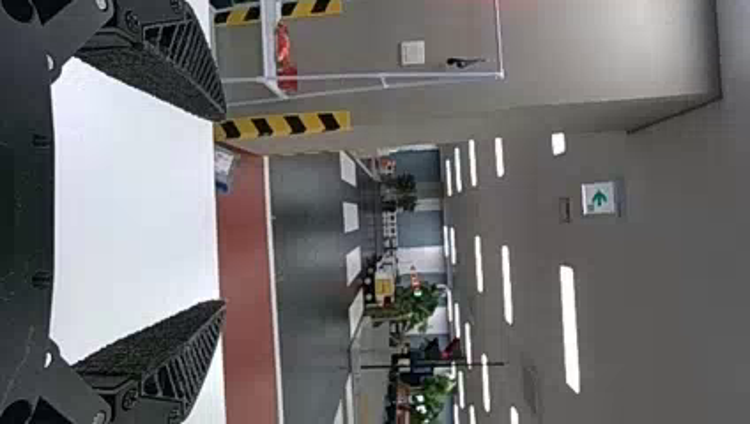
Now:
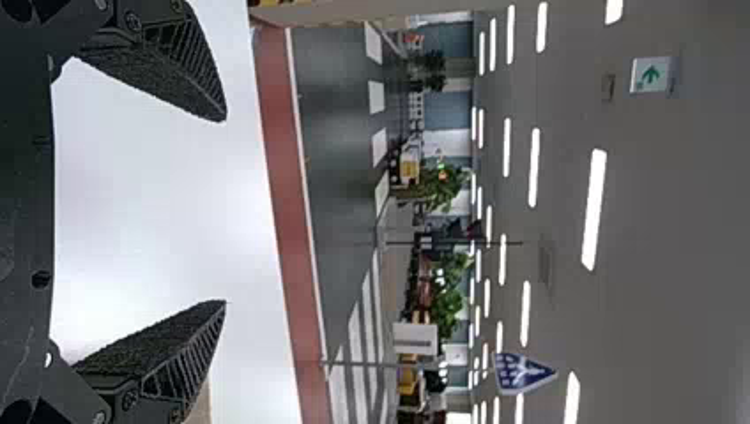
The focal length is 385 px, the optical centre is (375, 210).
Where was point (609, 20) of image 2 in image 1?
[556, 151]
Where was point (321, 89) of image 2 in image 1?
[295, 210]
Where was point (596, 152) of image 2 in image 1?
[563, 268]
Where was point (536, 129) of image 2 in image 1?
[505, 247]
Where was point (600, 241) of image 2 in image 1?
[581, 360]
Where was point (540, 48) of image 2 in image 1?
[500, 174]
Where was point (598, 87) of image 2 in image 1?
[556, 208]
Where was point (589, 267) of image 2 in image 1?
[575, 388]
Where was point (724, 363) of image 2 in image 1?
out of view
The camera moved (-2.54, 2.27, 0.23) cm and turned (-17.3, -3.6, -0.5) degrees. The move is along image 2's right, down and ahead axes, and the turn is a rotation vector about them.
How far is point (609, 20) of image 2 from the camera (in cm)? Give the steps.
Same point in image 1: (556, 151)
Lens distortion: small
With the camera's turn undone = (556, 151) rotated by (17.3, 3.6, 0.5) degrees = (608, 20)
Parallax in x = 608 − 609 = -1 px, too small to triangulate
Estimated depth ≈ 347.4 cm
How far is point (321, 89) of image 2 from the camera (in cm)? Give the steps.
Same point in image 1: (295, 210)
Lens distortion: small
With the camera's turn undone = (295, 210) rotated by (17.3, 3.6, 0.5) degrees = (317, 90)
Parallax in x = 317 − 321 = -4 px, too small to triangulate
Estimated depth ≈ 372.8 cm
